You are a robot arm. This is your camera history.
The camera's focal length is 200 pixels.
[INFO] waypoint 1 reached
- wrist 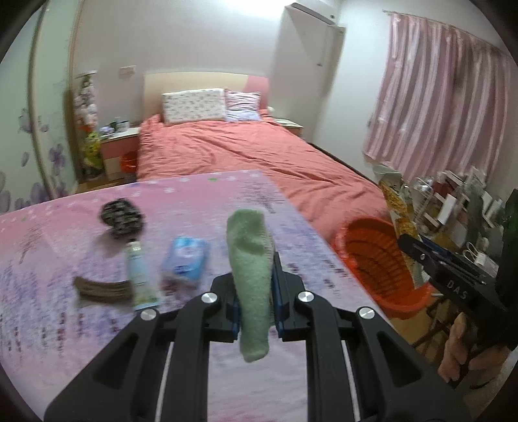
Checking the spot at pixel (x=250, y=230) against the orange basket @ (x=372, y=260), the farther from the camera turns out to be the orange basket @ (x=372, y=260).
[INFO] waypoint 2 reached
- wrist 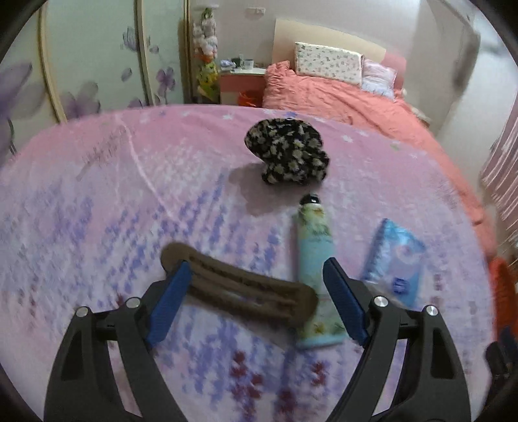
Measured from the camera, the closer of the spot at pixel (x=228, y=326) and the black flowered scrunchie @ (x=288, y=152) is the spot at pixel (x=228, y=326).
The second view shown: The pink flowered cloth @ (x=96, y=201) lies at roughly 17.7cm from the camera.
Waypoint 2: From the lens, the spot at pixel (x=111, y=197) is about 18.2cm away.
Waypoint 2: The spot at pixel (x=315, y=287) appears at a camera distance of 12.7cm.
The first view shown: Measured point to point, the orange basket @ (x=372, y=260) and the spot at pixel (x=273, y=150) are 114.6cm apart.
